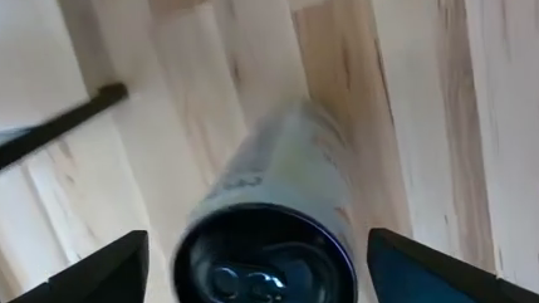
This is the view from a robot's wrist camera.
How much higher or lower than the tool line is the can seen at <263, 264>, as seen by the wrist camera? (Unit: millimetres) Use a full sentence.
The up/down move of the end effector in its own frame that lines it up with the can seen at <263, 264> is 4mm down.

